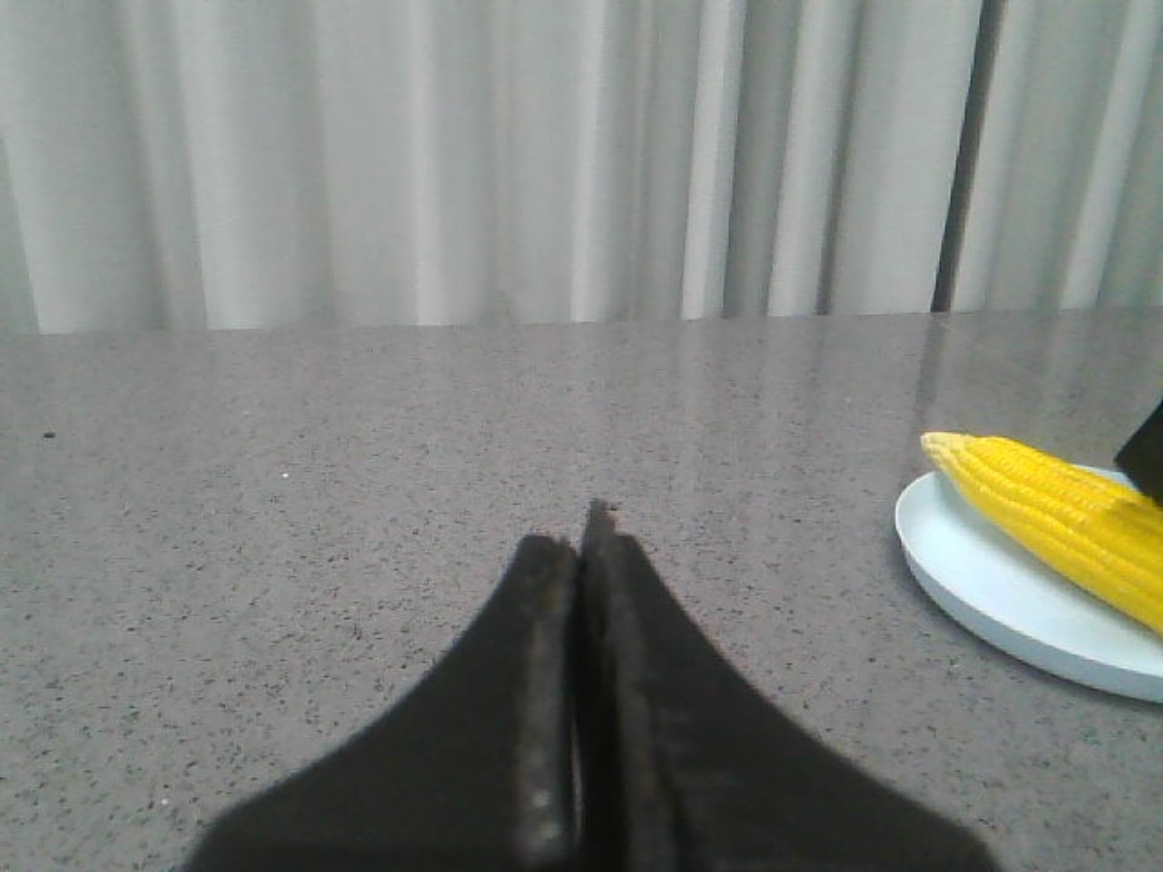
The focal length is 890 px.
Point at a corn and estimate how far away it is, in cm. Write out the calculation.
Position in the image: (1093, 527)
Opposite edges: (1032, 551), (1079, 469)
Apparent size = √((1079 - 1032)² + (551 - 469)²) = 95 px
True size ≈ 4.4 cm
Distance = focal length × true size / apparent size = 890 × 4.4 / 95 = 41.2 cm
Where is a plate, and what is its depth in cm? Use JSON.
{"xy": [994, 589], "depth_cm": 41.0}
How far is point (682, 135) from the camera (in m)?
0.76
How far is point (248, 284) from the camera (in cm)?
74.5
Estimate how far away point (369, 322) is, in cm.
78.8
